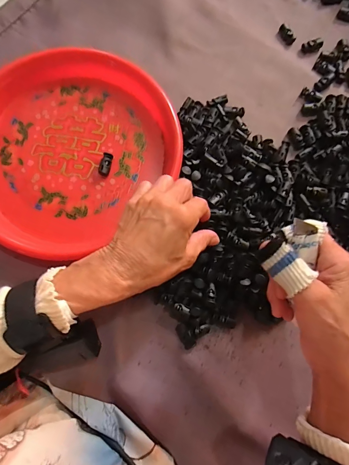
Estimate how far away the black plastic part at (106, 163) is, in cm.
37.5
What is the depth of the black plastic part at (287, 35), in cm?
42.3
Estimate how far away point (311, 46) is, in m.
0.414
